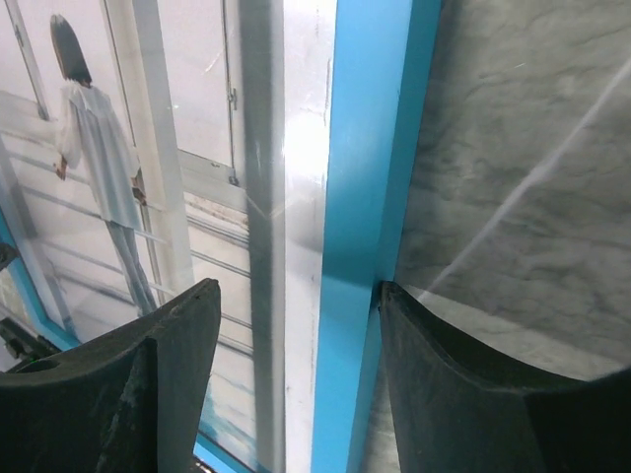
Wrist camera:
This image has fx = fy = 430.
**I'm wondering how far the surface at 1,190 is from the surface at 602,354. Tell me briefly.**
Somewhere around 379 mm.

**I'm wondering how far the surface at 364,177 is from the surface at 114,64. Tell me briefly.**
Somewhere around 128 mm.

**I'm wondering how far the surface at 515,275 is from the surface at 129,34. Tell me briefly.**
Somewhere around 168 mm.

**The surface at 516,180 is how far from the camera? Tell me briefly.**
118 mm from the camera.

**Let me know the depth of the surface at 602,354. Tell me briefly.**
Close to 127 mm.

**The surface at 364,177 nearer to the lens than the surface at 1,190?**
yes

